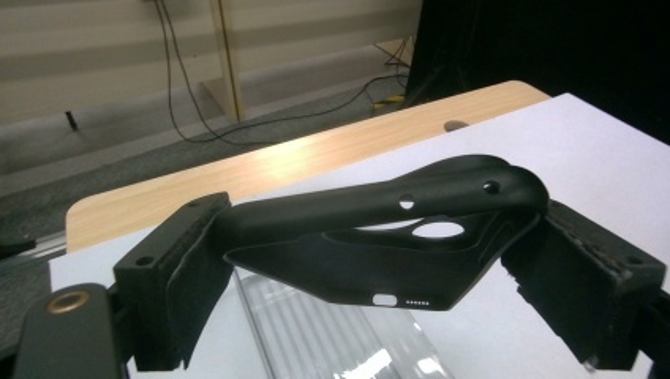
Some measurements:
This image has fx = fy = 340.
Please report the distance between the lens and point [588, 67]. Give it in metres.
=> 1.085 m
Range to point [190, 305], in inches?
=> 2.9 in
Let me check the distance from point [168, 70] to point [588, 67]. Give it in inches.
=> 57.8 in
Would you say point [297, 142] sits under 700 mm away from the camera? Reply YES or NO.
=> YES
